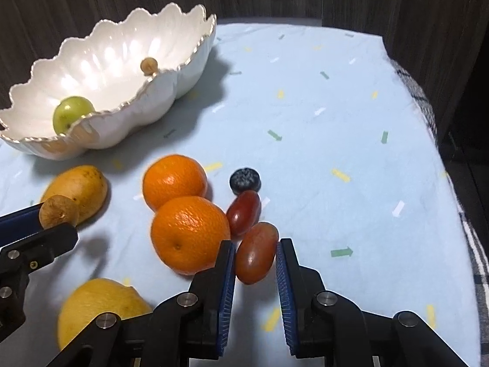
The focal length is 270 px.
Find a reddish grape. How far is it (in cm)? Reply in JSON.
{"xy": [256, 257], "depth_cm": 11.2}
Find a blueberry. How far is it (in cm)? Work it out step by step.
Position in the image: (246, 180)
Edge pixels: (228, 183), (260, 178)
Apparent span = sqrt((260 - 228)^2 + (183 - 178)^2) = 32 px
Actual span ≈ 2.2 cm
Distance = focal length * actual span / apparent span = 270 * 2.2 / 32 = 18.6 cm
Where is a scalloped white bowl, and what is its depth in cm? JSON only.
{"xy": [181, 72], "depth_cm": 21.2}
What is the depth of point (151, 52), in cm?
34.1
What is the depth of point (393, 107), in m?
0.231
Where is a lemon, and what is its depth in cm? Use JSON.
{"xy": [87, 301], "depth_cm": 10.1}
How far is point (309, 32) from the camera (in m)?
0.353
